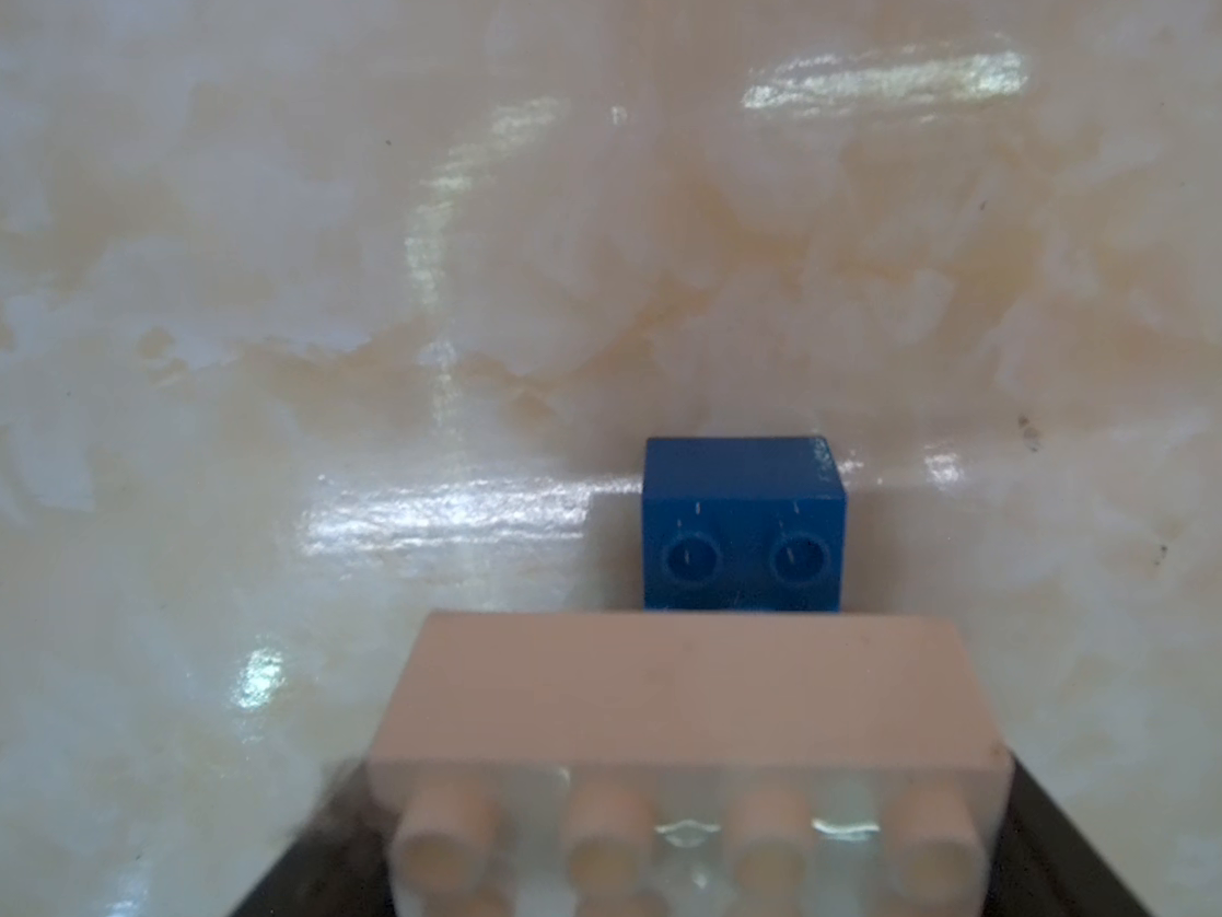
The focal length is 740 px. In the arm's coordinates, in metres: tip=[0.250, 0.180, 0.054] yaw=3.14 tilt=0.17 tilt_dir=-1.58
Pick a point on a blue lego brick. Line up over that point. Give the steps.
Blue lego brick: pixel (743, 501)
Going straight down, the gripper lands at: (675, 771)
Error right in the image ≈ 0.010 m
Error up in the image ≈ 0.025 m
Image right, in the arm's axes = (cos(yaw), sin(yaw)) = (cos(3.14), sin(3.14)) = (-1.000, 0.002)
Image up, in the arm's axes = (-sin(yaw), cos(yaw)) = (-0.002, -1.000)
Move = error right * image right + error up * image up = 0.010 * (-1.000, 0.002) + 0.025 * (-0.002, -1.000) = (-0.010, -0.025) m
New position = tip + move = (0.250, 0.180) + (-0.010, -0.025) = (0.240, 0.155) m
Distance to move = sqrt((-0.010)^2 + (-0.025)^2) = 0.027 m
Already lined up (within 0.02 m)? 0.027 >= 0.02, so no
